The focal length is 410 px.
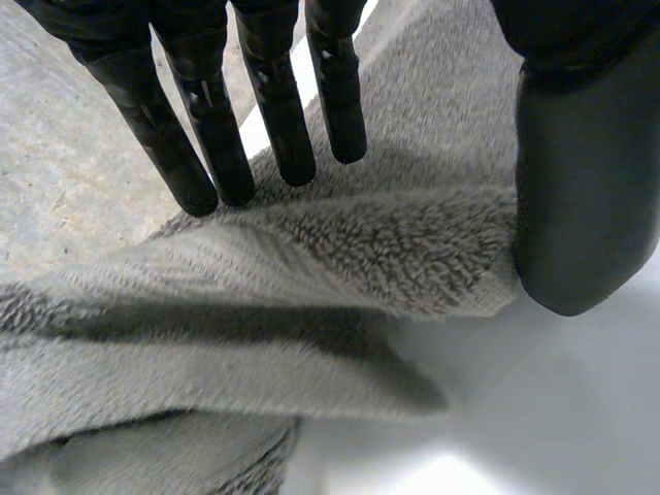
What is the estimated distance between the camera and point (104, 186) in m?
0.592

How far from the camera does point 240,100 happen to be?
0.694 metres

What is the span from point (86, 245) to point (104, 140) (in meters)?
0.156

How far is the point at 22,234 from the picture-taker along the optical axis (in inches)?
21.41

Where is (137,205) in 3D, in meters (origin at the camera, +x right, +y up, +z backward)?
(-0.296, 0.069, -0.618)

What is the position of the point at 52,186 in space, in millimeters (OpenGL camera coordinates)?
(-388, 90, -558)

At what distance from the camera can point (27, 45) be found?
0.534 meters

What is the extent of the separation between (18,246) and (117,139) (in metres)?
0.199

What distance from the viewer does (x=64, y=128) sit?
562 mm

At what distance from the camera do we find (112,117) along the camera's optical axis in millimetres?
592

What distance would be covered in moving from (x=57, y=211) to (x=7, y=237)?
2.61 inches

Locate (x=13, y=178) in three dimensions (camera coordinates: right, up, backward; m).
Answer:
(-0.423, 0.096, -0.535)

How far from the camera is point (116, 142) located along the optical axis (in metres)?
0.597

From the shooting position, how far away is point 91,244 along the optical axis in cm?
58.9

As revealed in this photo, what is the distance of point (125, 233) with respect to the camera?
612 millimetres
